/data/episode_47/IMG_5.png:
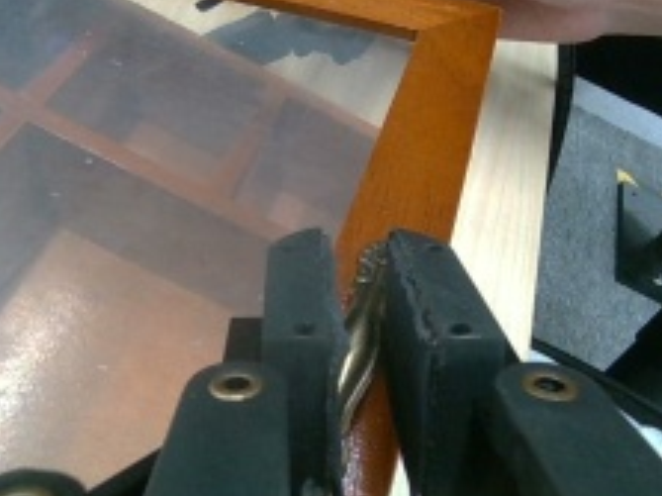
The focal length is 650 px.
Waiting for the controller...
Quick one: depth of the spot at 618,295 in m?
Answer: 1.47 metres.
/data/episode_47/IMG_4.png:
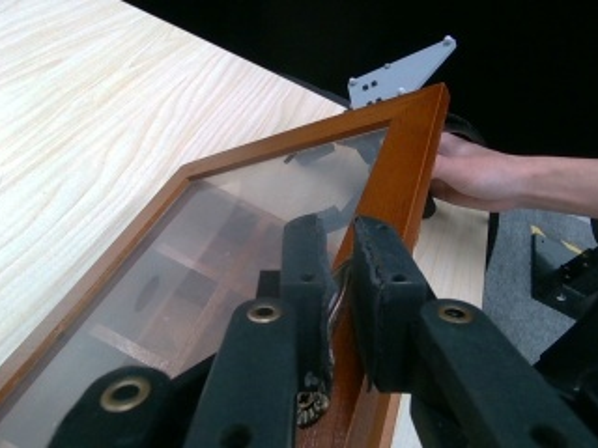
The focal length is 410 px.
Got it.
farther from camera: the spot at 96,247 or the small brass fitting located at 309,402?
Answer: The spot at 96,247.
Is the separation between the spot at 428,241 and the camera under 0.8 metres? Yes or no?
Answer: Yes.
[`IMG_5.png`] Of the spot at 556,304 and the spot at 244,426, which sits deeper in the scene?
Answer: The spot at 556,304.
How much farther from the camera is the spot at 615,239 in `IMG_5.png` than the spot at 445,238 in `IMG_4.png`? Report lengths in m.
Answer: 1.15 metres.
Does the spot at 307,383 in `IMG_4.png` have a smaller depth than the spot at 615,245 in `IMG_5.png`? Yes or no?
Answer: Yes.
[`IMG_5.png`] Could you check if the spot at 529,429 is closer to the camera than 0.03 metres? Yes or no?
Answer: No.
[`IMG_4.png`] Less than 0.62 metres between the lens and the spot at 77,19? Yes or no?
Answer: Yes.
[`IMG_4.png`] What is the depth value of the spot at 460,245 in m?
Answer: 0.43 metres.
